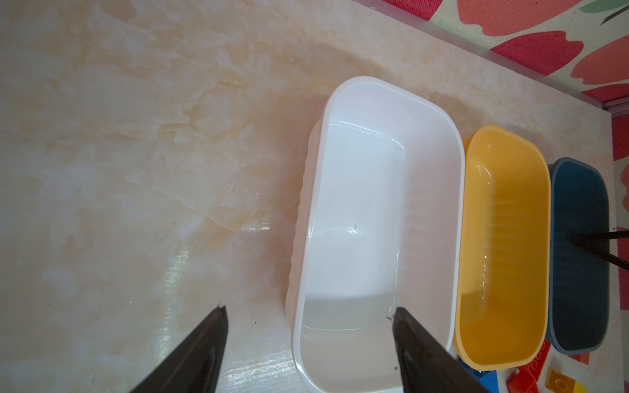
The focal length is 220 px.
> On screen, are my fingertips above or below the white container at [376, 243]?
below
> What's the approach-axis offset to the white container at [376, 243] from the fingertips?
14.2 centimeters
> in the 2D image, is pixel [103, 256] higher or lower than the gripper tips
higher
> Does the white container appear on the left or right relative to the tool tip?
right
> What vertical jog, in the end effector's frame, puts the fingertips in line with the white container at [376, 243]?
7.7 centimeters down
